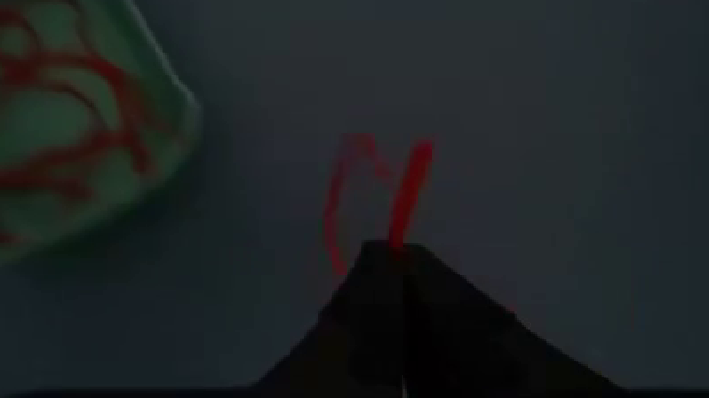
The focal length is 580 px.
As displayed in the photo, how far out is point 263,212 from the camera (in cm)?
25.1

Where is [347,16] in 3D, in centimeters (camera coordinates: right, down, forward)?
(-0.3, -8.7, 27.2)

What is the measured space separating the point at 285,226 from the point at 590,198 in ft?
0.46

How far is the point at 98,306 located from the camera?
23.8 centimetres

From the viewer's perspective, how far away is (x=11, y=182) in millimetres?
244

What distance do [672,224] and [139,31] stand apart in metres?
0.25

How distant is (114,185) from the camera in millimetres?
248

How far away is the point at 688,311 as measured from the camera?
26.2 cm

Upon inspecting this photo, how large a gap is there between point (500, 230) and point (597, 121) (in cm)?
7.3

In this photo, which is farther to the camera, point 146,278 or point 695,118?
point 695,118

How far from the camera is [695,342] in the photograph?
0.26 meters

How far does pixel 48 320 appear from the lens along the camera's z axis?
0.23m

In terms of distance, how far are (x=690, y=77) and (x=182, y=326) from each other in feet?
0.88

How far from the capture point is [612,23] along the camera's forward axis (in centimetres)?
28.4

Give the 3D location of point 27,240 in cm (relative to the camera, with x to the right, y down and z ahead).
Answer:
(-13.6, 1.7, 23.9)

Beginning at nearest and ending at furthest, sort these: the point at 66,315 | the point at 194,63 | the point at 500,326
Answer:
the point at 500,326 < the point at 66,315 < the point at 194,63

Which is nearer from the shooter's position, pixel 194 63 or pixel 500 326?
pixel 500 326

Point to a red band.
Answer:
(409, 187)
